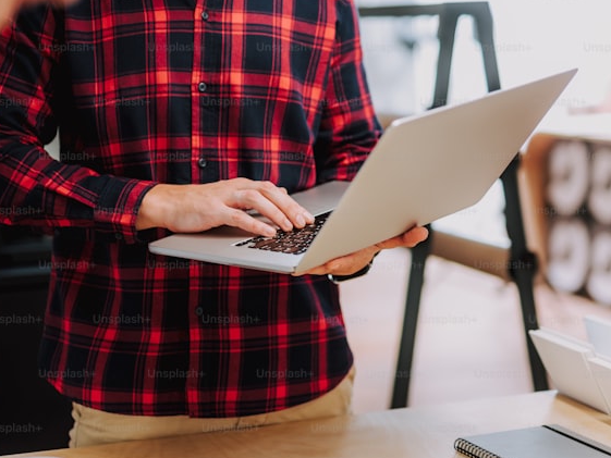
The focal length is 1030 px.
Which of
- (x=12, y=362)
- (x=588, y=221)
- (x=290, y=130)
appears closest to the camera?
(x=290, y=130)

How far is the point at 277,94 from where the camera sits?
5.93ft

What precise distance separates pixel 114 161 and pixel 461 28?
5.20 metres

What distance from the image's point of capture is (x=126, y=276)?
1.74 metres

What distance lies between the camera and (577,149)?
557 cm

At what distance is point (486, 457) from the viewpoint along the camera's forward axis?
56.3 inches

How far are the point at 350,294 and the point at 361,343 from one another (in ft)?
3.67

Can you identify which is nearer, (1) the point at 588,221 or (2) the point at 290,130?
(2) the point at 290,130

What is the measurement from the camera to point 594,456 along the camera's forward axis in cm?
142

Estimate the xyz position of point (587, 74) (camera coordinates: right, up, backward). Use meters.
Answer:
(2.00, 1.10, -7.32)

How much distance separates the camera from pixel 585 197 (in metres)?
5.59

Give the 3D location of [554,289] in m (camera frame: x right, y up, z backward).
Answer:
(1.39, -0.34, -5.76)

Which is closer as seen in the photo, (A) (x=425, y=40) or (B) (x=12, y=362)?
(B) (x=12, y=362)

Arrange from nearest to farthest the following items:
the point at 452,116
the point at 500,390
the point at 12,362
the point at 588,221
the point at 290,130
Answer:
the point at 452,116, the point at 290,130, the point at 12,362, the point at 500,390, the point at 588,221

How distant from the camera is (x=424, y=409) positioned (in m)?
1.69

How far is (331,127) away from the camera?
195cm

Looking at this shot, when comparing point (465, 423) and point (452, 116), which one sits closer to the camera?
point (452, 116)

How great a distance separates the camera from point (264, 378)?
1780 mm

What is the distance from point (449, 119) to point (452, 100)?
4.42 metres

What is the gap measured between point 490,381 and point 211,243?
10.3ft

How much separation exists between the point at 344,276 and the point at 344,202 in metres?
0.56

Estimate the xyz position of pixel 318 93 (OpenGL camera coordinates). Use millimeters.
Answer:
(24, 251, -1888)

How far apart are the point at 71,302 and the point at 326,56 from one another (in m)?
0.64
